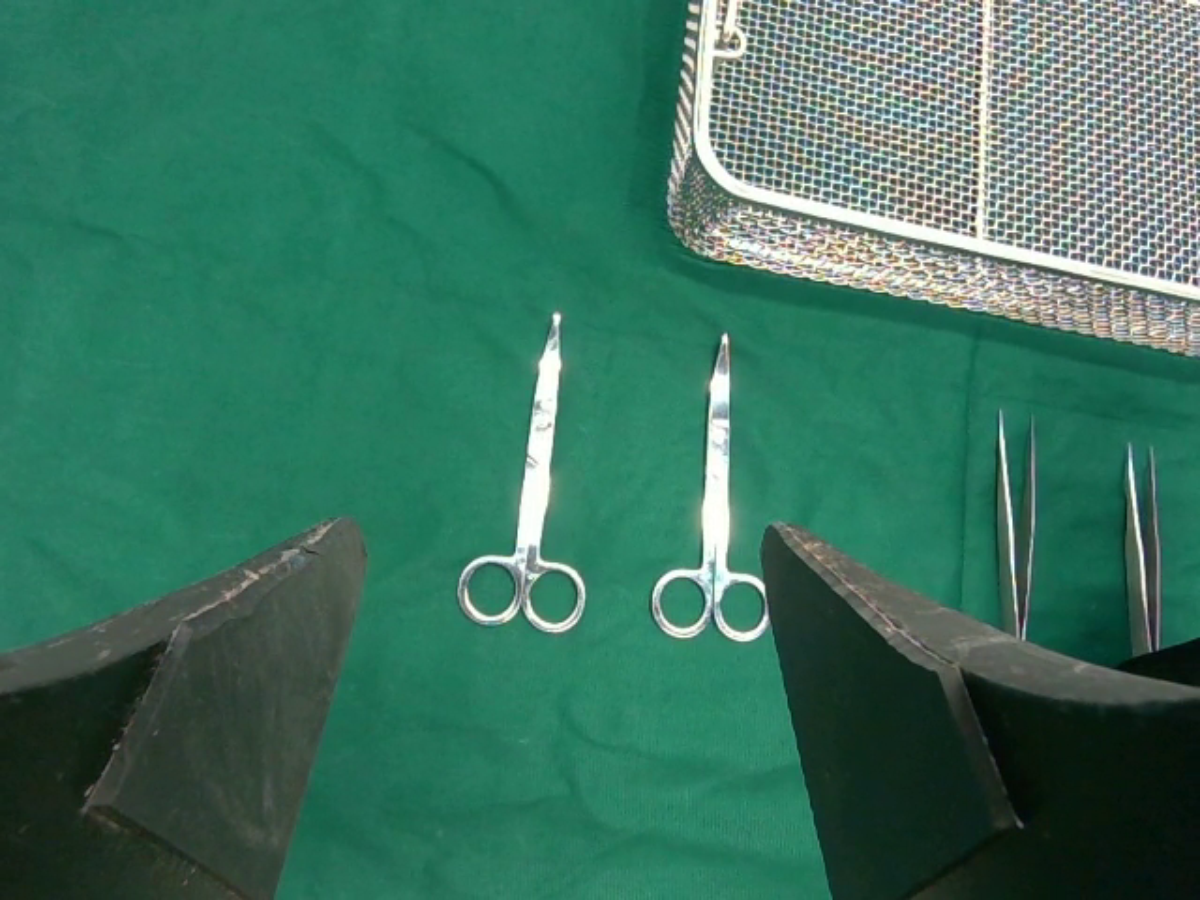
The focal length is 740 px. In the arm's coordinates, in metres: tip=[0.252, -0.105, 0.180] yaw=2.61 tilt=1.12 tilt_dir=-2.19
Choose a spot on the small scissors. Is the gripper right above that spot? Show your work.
Small scissors: at (527, 567)
Going straight down, the gripper lands at: (506, 583)
Offset right in the picture ≈ 0.010 m
Offset up in the picture ≈ 0.007 m
Picture right, in the arm's axes = (cos(yaw), sin(yaw)) = (cos(2.61), sin(2.61)) = (-0.862, 0.507)
Picture up, in the arm's axes = (-sin(yaw), cos(yaw)) = (-0.507, -0.862)
Move = offset right · picture right + offset up · picture up = 0.010 · (-0.862, 0.507) + 0.007 · (-0.507, -0.862) = (-0.012, -0.001) m
Goal = tip + move = (0.252, -0.105) + (-0.012, -0.001) = (0.240, -0.106) m
Length of the move = √((-0.012)² + (-0.001)²) = 0.012 m
Lined up (within 0.02 m)? 0.012 < 0.02, so yes
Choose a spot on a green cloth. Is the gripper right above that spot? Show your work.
Green cloth: at (302, 225)
Going straight down, the gripper lands at: (506, 583)
Offset right in the picture ≈ -0.093 m
Offset up in the picture ≈ 0.155 m
Picture right, in the arm's axes = (cos(yaw), sin(yaw)) = (cos(2.61), sin(2.61)) = (-0.862, 0.507)
Picture up, in the arm's axes = (-sin(yaw), cos(yaw)) = (-0.507, -0.862)
Move = offset right · picture right + offset up · picture up = -0.093 · (-0.862, 0.507) + 0.155 · (-0.507, -0.862) = (0.002, -0.181) m
Goal = tip + move = (0.252, -0.105) + (0.002, -0.181) = (0.254, -0.286) m
Length of the move = √(0.002² + (-0.181)²) = 0.181 m
Lined up (within 0.02 m)? 0.181 ≥ 0.02, so no
